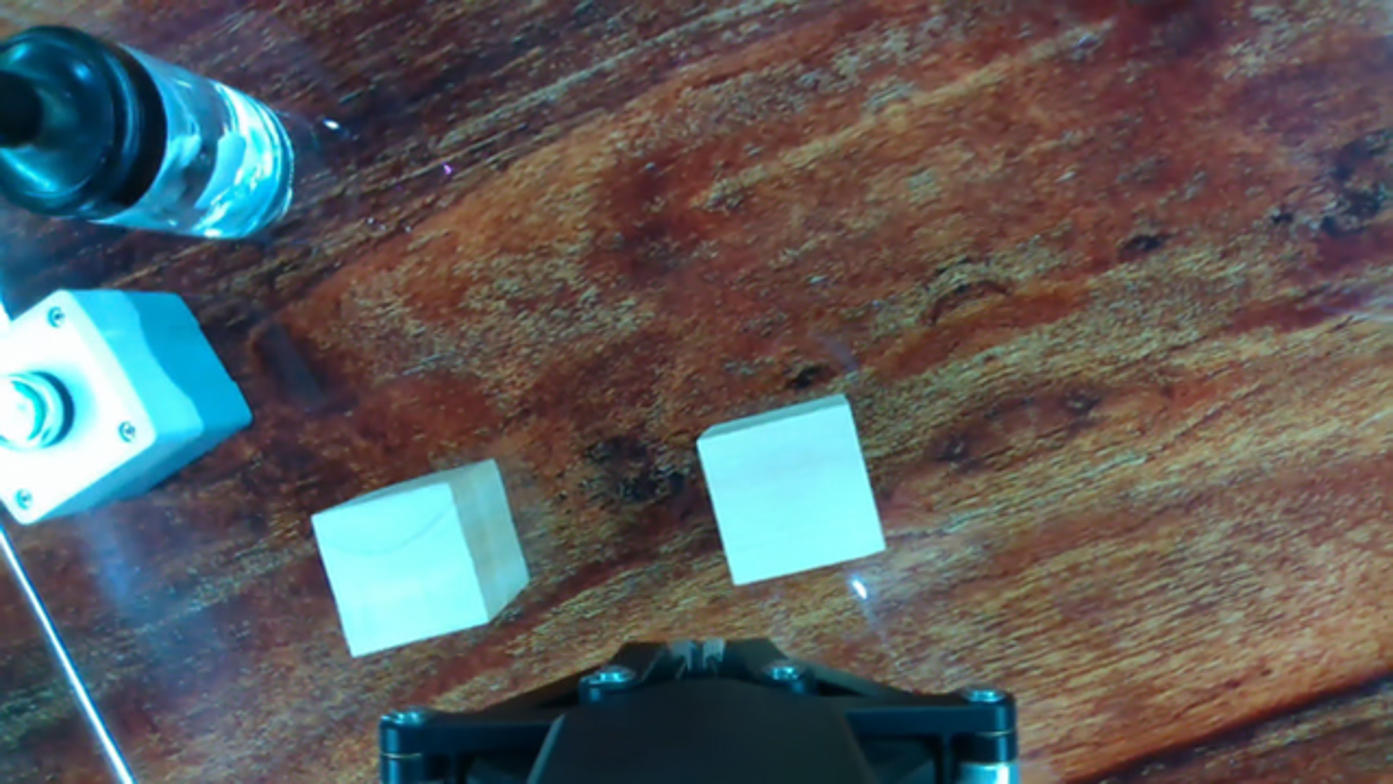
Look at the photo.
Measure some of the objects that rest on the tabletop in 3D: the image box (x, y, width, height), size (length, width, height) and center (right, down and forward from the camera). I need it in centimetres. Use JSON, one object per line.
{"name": "white wooden cube", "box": [313, 460, 216, 196], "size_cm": [6.3, 6.0, 6.1], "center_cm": [-11.1, 6.5, 41.5]}

